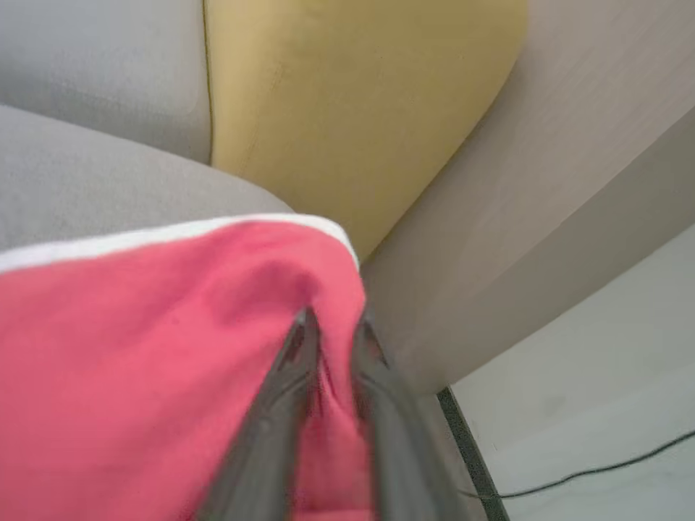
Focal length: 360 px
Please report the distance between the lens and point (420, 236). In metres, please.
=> 0.60 m
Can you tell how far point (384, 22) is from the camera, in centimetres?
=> 38 cm
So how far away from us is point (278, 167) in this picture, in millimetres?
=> 472 mm
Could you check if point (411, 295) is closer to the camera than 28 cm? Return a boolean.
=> False
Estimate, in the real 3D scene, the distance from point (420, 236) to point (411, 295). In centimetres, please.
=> 10 cm
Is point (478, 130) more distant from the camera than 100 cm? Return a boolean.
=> False
